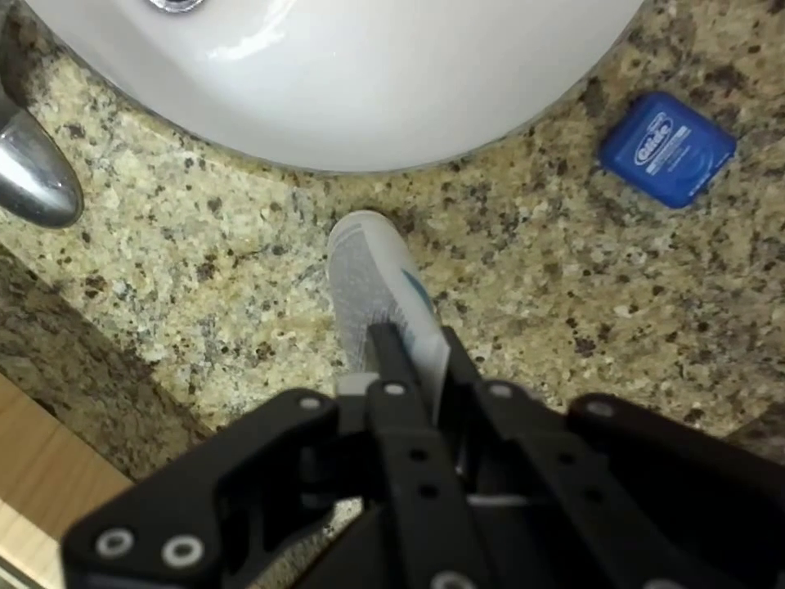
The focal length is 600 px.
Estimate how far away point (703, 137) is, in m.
0.28
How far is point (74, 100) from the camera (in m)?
0.32
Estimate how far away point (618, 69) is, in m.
0.29
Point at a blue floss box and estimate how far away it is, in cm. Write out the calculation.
Position in the image: (668, 150)
Edges: (620, 120), (711, 179)
Apparent size = √((711 - 620)² + (179 - 120)²) = 108 px
Physical size ≈ 5.2 cm
Depth = focal length · physical size / apparent size = 600 · 5.2 / 108 = 28.9 cm
